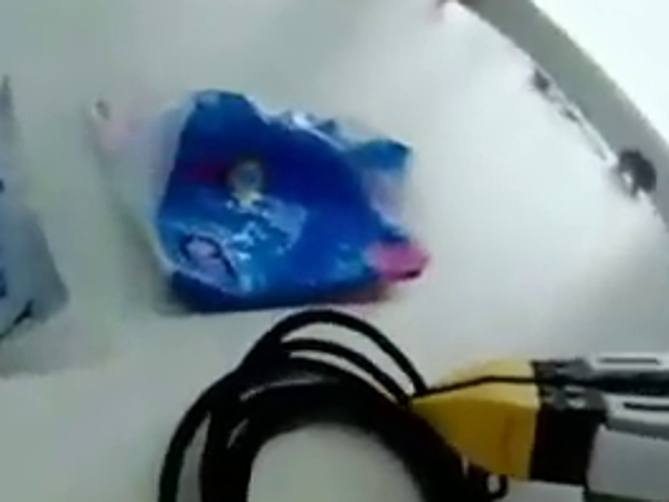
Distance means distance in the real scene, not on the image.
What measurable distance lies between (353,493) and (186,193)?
0.114m

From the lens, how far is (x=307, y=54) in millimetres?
375

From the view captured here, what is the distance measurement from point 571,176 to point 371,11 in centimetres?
34.4

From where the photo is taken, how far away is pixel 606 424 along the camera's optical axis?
142 millimetres

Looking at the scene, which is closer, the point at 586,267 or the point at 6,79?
the point at 6,79

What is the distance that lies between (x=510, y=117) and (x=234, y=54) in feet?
1.540

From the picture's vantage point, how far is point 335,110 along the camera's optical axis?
334 millimetres

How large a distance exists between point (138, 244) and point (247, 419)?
6.8 cm

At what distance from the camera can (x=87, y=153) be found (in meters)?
0.181

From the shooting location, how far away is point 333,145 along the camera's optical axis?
233 millimetres

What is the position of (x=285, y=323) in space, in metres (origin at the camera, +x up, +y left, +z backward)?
(-0.023, 0.016, -0.174)

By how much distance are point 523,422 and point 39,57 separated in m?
0.237

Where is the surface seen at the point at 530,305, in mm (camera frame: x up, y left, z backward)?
(-32, -127, -329)

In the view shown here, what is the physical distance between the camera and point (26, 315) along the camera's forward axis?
110 millimetres

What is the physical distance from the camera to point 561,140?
85.6cm

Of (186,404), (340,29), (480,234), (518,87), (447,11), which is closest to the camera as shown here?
(186,404)

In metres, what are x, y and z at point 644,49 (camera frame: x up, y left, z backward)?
(0.833, -1.303, -1.829)

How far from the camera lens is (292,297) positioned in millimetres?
194

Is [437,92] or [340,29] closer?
[340,29]

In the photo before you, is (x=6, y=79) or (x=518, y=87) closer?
(x=6, y=79)

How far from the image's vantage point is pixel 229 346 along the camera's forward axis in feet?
0.539

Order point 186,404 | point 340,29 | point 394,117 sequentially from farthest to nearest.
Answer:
point 340,29 → point 394,117 → point 186,404

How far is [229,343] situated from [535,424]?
10.0cm
